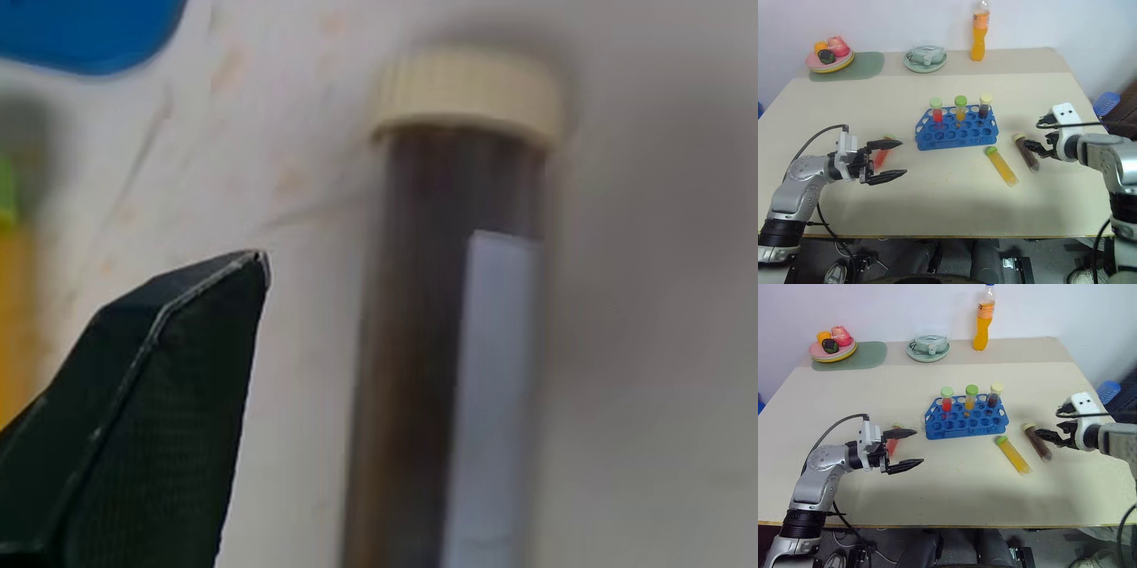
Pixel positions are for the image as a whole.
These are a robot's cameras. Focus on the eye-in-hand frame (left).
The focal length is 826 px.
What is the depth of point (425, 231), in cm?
14.0
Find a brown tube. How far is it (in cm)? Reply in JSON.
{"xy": [449, 457], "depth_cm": 13.2}
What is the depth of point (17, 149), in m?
0.171
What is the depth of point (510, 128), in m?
0.144
